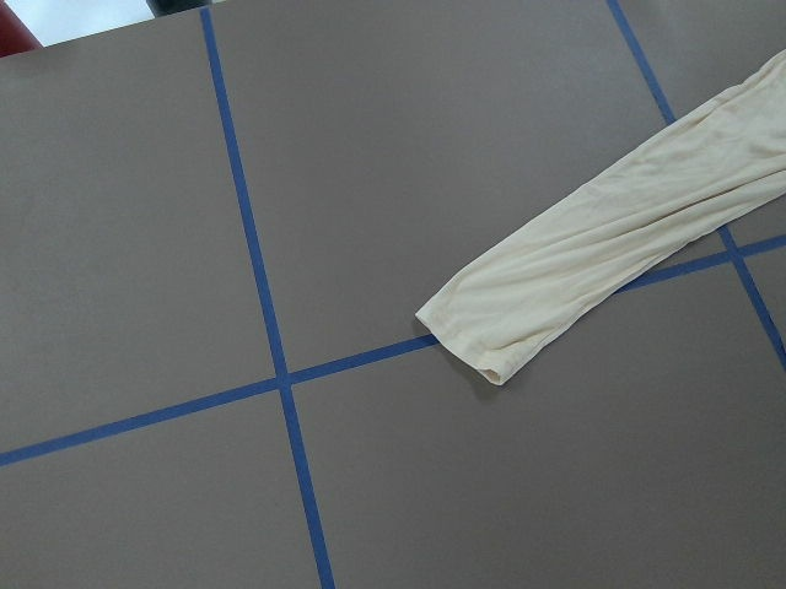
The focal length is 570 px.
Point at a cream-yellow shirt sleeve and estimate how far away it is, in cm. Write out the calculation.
Location: (714, 166)
Opposite edges: (596, 176), (655, 263)
Apparent size = sqrt((655 - 596)^2 + (263 - 176)^2) = 105 px
Physical size: about 9.3 cm
Distance from the camera = focal length * physical size / apparent size = 570 * 9.3 / 105 = 50.5 cm
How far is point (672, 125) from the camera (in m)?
0.528
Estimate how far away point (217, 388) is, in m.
0.477
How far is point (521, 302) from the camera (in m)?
0.486
